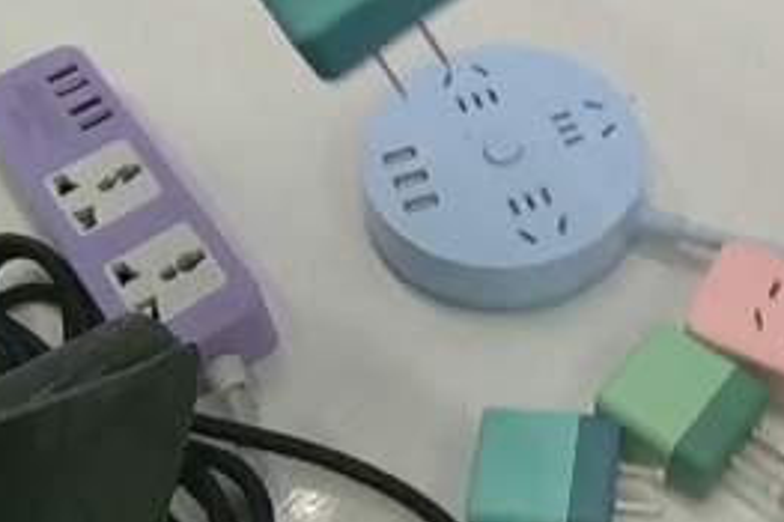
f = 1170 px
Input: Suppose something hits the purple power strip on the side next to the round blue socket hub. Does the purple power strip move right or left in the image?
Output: left
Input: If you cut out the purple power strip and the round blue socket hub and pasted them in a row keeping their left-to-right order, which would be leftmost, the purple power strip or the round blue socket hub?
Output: the purple power strip
